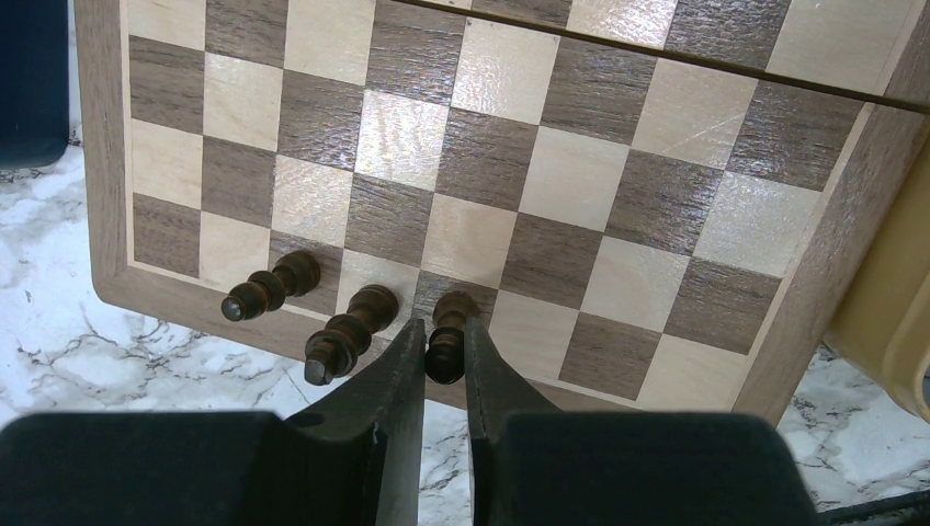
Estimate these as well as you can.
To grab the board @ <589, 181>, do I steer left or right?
Right
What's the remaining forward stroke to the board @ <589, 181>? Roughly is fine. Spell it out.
Four centimetres
